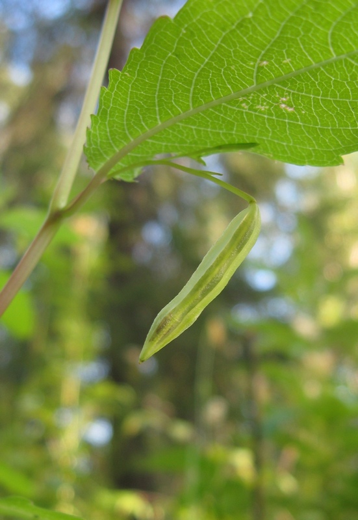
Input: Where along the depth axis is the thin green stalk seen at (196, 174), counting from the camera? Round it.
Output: 0.08 metres.
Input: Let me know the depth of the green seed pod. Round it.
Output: 0.08 metres.
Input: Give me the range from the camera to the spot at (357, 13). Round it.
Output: 0.08 metres.
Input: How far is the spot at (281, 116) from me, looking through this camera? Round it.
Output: 0.09 metres.
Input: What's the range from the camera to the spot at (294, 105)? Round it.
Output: 0.09 metres.
